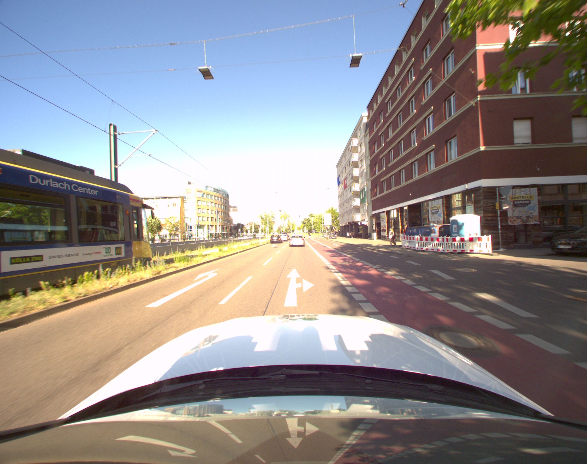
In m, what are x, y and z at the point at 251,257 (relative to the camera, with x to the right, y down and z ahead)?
(-2.88, 1.69, 13.82)

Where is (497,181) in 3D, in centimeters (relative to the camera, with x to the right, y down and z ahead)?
(1225, -300, 1348)

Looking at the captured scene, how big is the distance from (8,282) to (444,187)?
861 inches

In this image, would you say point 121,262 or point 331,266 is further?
point 331,266

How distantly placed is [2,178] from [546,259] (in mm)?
18082

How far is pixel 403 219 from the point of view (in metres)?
24.9

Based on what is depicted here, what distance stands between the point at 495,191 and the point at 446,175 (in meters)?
3.88

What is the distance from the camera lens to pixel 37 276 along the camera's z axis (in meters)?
4.97

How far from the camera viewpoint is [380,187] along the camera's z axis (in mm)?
30564

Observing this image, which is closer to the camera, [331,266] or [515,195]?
[331,266]

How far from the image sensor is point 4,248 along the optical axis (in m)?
4.41

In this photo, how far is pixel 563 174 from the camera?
44.0 ft

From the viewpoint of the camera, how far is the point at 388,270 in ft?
28.0

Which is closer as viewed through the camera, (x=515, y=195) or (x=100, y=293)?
(x=100, y=293)

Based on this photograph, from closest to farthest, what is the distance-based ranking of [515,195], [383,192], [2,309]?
[2,309] → [515,195] → [383,192]

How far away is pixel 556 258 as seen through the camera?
1021 centimetres

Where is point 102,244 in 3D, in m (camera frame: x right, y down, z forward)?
(-5.91, 0.40, 6.65)

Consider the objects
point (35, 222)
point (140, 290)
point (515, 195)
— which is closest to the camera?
point (140, 290)

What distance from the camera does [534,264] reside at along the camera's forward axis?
8.66 meters

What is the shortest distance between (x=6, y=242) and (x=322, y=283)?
713 cm

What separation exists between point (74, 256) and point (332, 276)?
289 inches

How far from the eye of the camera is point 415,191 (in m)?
21.4

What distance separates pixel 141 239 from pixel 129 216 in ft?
4.17
